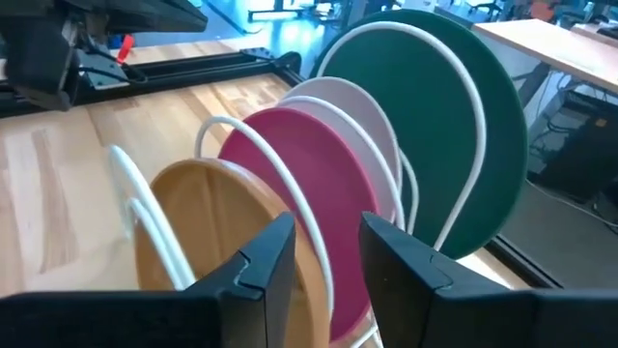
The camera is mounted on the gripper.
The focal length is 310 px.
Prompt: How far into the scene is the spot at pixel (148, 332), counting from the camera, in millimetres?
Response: 35

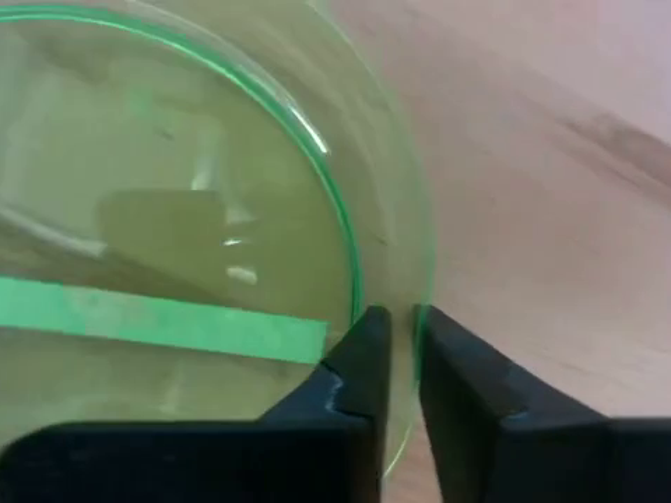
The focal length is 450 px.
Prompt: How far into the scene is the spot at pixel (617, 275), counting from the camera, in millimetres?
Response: 115

